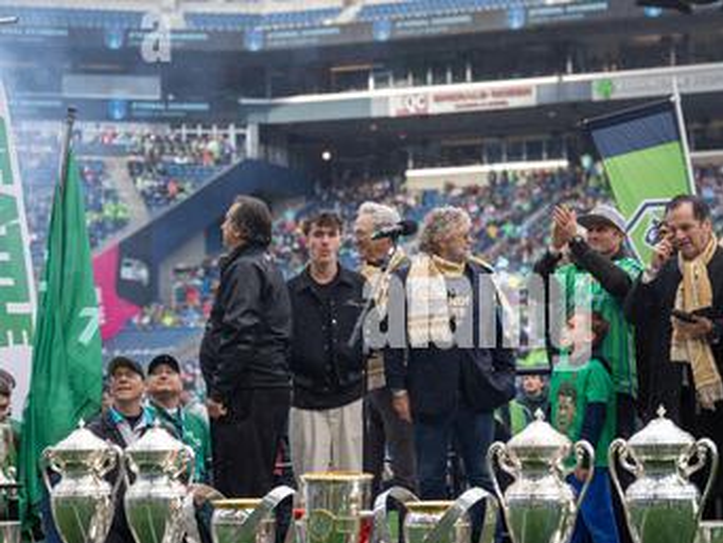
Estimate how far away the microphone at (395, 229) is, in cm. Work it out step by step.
Edge pixels: (372, 235), (417, 226)
True span across the line of sight ~ 18.5 cm
Apparent span = sqrt((417 - 372)**2 + (235 - 226)**2) = 46 px
Focal length ~ 1630 px
Depth = focal length * true span / apparent span = 1630 * 18.5 / 46 = 655.5 cm
